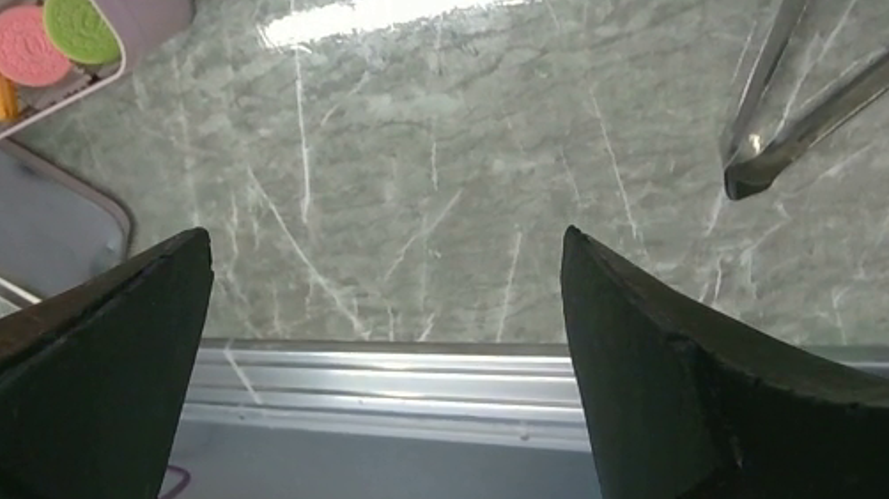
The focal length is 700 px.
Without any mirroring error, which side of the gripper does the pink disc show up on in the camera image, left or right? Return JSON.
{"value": "left"}
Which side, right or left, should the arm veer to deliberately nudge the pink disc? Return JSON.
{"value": "left"}
